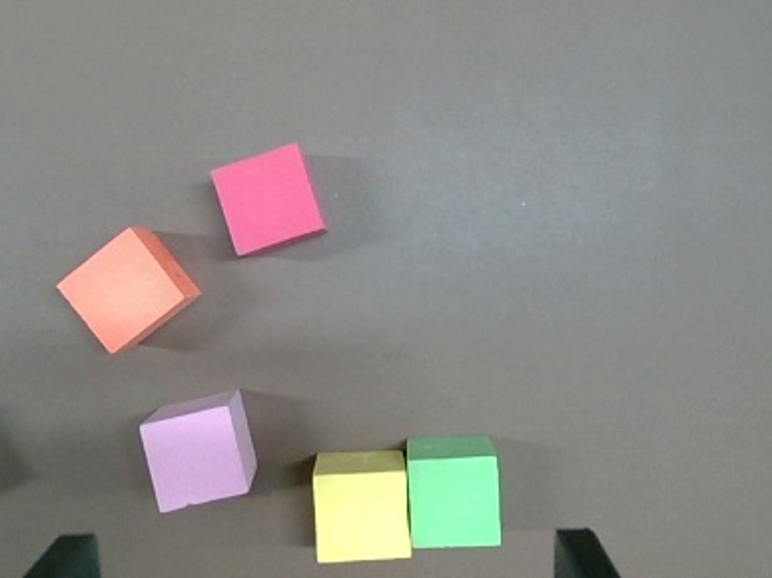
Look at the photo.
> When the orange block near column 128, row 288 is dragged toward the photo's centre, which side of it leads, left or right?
right
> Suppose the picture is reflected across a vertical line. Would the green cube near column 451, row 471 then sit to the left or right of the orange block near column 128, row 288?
left
